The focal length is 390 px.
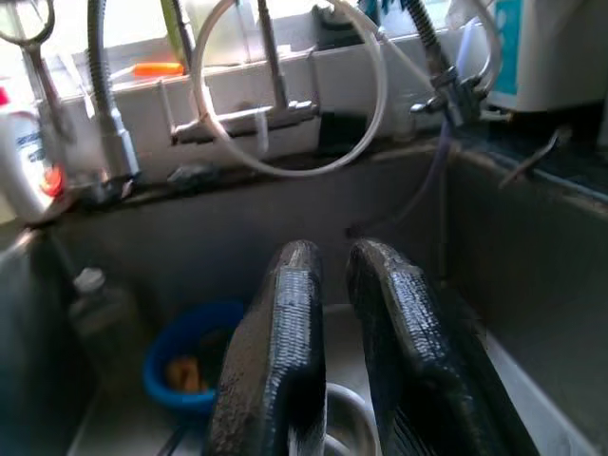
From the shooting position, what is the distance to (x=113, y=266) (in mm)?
487

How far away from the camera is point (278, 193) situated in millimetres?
484

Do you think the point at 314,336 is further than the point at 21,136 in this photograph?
No

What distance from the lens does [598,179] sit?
0.983 feet

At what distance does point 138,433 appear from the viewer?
0.412m

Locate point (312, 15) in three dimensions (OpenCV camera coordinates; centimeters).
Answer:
(0.8, -28.5, 51.0)

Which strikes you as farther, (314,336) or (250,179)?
(250,179)

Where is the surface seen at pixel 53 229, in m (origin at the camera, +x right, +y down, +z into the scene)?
(-0.306, 0.006, 0.451)

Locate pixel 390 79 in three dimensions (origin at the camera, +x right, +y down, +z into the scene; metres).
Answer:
(0.112, -0.193, 0.497)

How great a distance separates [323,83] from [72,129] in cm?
32.1

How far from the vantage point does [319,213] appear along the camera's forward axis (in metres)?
0.501

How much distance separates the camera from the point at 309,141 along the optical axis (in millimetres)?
509

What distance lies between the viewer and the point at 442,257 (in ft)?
1.779

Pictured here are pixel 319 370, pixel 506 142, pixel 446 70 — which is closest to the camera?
pixel 319 370

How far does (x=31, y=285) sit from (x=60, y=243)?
2.64 inches

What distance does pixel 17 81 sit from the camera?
16.92 inches

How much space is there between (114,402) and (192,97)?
38.4 cm

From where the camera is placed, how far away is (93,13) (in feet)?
0.901

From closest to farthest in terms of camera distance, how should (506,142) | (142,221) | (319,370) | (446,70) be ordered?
(319,370), (446,70), (506,142), (142,221)

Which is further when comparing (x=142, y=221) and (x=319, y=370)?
(x=142, y=221)

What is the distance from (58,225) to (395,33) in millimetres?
500

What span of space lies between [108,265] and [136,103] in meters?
0.211

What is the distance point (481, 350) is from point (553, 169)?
0.342m
